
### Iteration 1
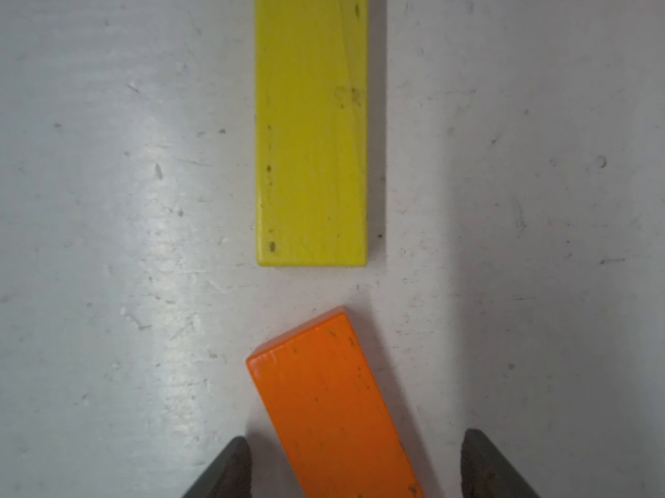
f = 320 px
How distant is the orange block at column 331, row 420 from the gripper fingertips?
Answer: 0.018 m

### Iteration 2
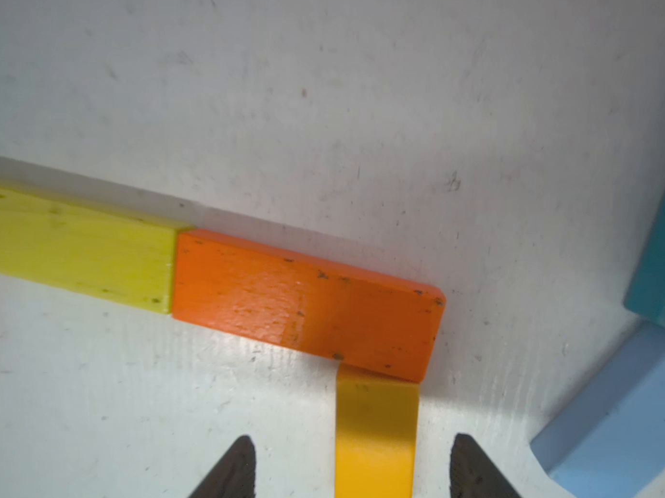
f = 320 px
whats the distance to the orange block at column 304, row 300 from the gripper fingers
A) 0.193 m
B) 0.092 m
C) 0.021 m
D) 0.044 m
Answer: D
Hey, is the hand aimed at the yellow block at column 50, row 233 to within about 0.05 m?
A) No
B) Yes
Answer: A
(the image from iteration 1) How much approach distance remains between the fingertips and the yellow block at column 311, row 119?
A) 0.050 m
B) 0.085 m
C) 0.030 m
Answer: C
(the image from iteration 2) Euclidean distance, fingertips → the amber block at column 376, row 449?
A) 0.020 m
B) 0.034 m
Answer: A
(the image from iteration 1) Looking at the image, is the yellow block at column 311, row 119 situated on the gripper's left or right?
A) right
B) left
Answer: B
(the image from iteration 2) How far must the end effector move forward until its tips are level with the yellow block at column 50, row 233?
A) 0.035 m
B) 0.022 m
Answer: A
